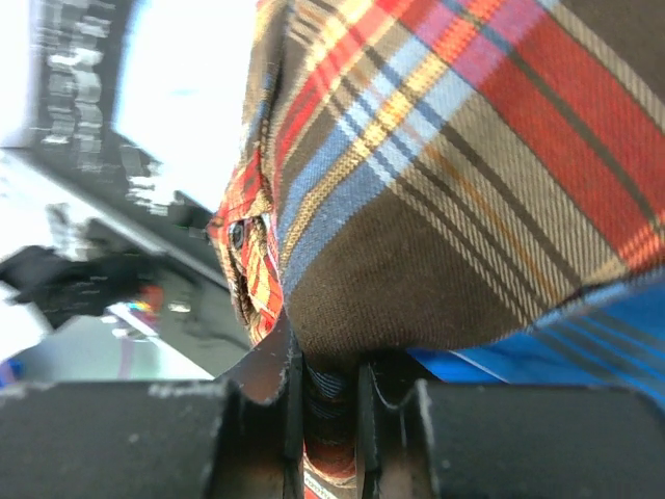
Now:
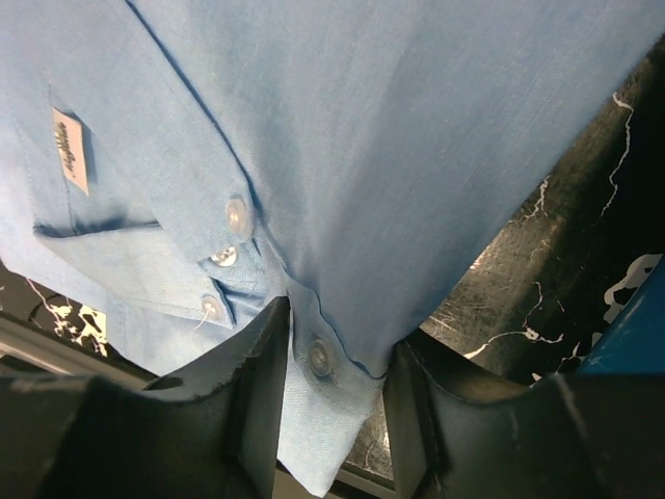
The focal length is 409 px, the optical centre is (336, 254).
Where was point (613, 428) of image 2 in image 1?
on the gripper
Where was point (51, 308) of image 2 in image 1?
[133, 177]
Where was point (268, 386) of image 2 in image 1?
on the gripper
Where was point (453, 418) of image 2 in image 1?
on the gripper
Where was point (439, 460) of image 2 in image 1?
on the gripper
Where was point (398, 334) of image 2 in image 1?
on the gripper
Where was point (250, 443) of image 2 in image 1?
on the gripper
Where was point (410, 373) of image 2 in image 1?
on the gripper
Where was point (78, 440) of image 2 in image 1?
on the gripper
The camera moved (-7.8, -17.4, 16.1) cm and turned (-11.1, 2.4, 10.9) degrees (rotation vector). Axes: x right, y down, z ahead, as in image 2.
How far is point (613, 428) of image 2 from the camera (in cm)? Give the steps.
Match in image 1: it moves with the camera, so can't triangulate
Depth by eye ≈ 3.1 cm
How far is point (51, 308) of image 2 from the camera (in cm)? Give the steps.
Match in image 1: (133, 177)
Lens distortion: small
Without the rotation = (133, 177) rotated by (11.1, -2.4, -10.9) degrees = (81, 134)
Shift in y = 134 − 308 = -174 px
Pixels from centre = 134 − 254 = -120 px
Depth = (focal length × move down − pixels from centre × move ahead) ÷ shift = (409 × (-17.4) − (-120) × 16.1) ÷ (-174) = (-7116.6 − (-1932)) ÷ (-174) = -5184.6 ÷ (-174) = 29.8 cm
